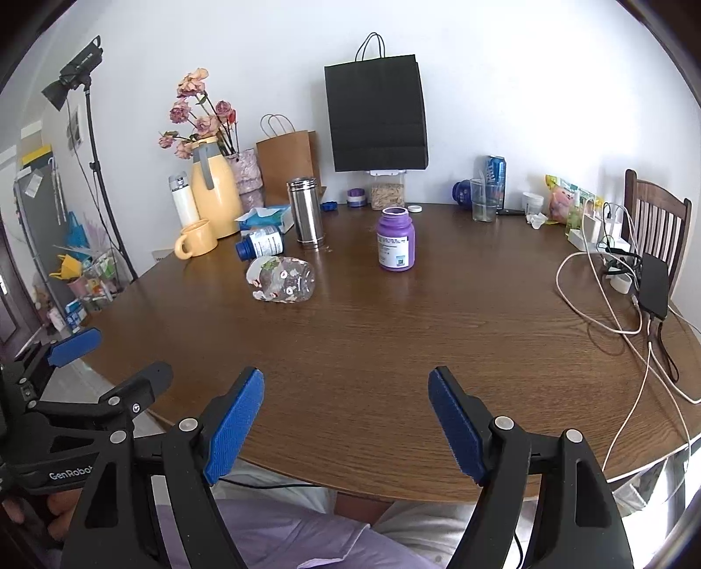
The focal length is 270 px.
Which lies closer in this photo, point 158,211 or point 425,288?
point 425,288

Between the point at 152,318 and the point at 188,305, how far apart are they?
0.08 m

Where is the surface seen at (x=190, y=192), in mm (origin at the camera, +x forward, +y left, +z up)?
(627, 441, 292)

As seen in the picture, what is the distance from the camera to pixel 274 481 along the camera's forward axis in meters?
0.30

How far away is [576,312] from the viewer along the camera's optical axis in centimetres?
29.9

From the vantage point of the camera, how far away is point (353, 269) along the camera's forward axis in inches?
18.41

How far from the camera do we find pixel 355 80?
521mm

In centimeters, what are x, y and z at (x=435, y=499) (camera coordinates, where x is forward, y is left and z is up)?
(15.9, -6.9, -15.9)

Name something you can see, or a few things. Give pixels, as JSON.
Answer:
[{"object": "power bank", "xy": [653, 285]}]

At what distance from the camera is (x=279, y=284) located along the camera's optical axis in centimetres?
38.0

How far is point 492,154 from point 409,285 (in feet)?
1.84

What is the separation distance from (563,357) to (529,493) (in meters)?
0.18

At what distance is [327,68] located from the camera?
0.52 m

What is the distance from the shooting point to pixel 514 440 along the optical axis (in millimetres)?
60

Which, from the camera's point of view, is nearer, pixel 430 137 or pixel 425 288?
pixel 425 288

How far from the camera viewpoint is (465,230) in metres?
0.57

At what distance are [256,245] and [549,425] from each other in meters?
0.54

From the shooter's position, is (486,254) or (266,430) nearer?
(266,430)
